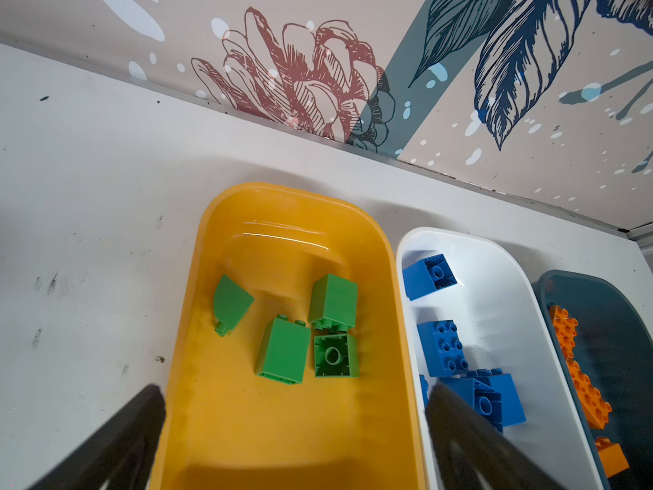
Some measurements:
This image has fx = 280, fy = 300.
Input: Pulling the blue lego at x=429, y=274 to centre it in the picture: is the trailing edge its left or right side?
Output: right
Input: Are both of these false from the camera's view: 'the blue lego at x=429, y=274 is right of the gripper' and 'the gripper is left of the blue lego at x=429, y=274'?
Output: no
